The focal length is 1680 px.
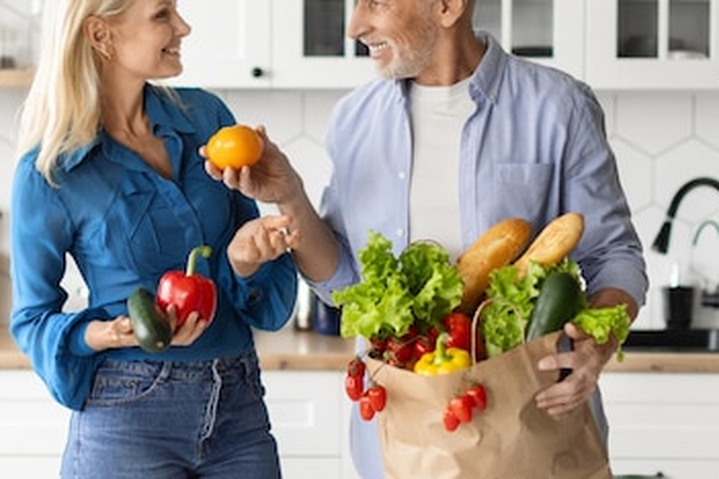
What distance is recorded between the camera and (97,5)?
2.60 m

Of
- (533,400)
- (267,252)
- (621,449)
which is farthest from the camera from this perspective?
(621,449)

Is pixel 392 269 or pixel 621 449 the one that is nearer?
pixel 392 269

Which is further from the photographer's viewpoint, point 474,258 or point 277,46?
point 277,46

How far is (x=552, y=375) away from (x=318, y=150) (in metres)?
2.31

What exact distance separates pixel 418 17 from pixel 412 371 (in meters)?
0.73

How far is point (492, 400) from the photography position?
212cm

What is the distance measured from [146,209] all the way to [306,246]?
258mm

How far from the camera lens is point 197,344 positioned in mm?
2611

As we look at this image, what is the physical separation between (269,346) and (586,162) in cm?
146

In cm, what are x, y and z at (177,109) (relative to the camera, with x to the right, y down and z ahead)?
(-30, -21, 273)

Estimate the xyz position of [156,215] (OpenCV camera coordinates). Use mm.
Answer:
(-319, -37, 2636)

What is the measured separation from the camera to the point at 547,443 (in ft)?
7.15

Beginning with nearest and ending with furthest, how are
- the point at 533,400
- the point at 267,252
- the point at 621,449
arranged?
the point at 533,400 < the point at 267,252 < the point at 621,449

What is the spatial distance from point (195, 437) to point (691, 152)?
7.27ft

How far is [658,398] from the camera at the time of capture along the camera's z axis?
3.89 meters

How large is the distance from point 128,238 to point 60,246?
0.35ft

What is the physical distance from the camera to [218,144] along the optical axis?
2455 millimetres

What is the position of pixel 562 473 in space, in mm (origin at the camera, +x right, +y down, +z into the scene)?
(264, 306, 2211)

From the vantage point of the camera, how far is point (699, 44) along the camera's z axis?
407 cm

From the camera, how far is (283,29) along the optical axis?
402 centimetres

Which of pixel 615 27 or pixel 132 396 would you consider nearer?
pixel 132 396

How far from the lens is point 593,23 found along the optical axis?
13.2 ft
